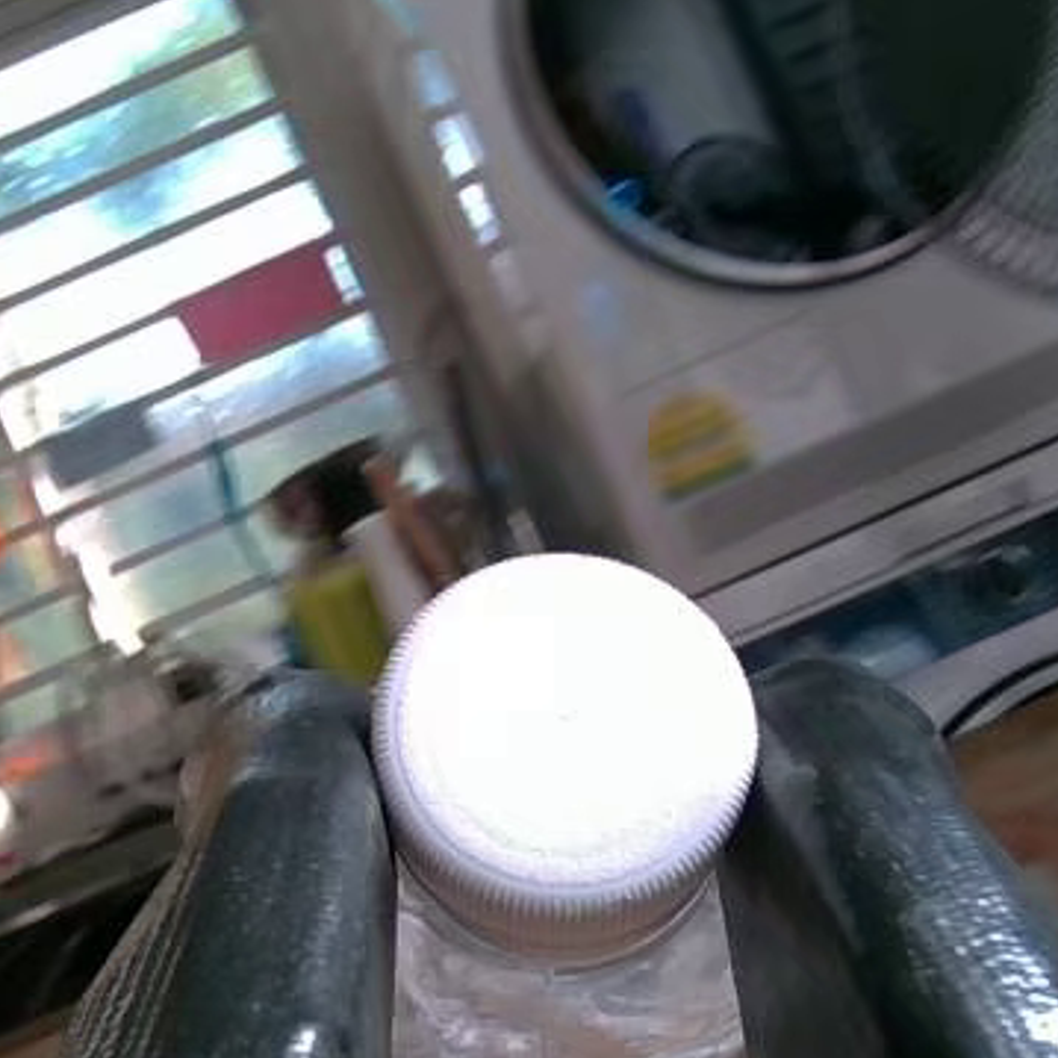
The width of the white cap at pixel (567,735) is 1.1 in.
